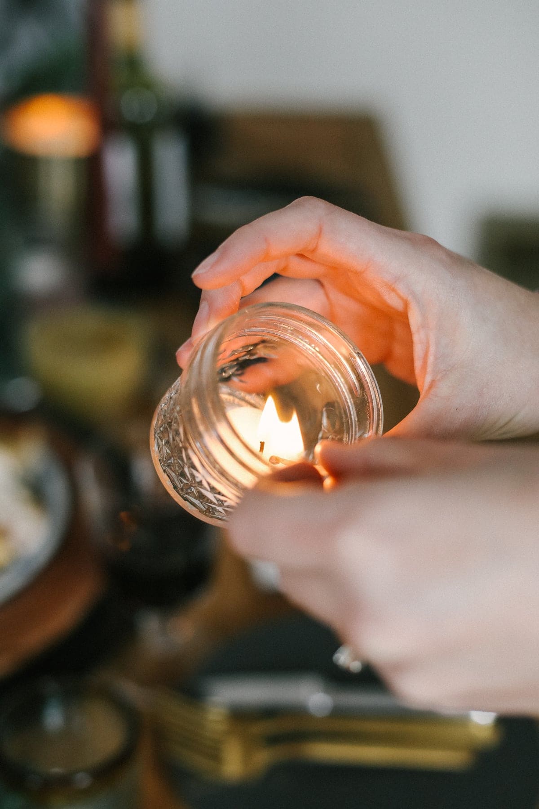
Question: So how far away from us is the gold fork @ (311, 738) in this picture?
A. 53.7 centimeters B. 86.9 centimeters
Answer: A. 53.7 centimeters

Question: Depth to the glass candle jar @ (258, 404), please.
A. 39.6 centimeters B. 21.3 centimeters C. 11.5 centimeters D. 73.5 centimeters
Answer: A. 39.6 centimeters

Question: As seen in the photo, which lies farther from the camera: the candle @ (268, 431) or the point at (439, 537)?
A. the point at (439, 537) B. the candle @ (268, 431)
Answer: B. the candle @ (268, 431)

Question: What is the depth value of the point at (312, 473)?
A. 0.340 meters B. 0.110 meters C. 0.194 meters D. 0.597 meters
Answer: A. 0.340 meters

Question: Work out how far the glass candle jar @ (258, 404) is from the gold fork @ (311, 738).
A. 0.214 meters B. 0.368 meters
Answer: A. 0.214 meters

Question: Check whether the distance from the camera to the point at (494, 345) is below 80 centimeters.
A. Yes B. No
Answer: A. Yes

